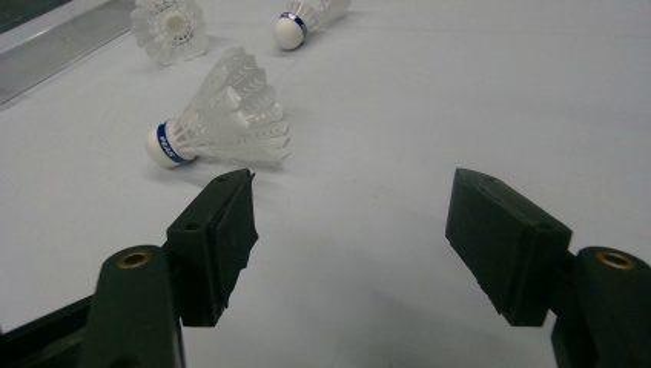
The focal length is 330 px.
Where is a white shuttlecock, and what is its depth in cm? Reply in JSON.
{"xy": [168, 26], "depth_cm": 29.2}
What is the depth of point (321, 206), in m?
0.163
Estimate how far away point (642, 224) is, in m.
0.133
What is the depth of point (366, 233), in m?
0.149
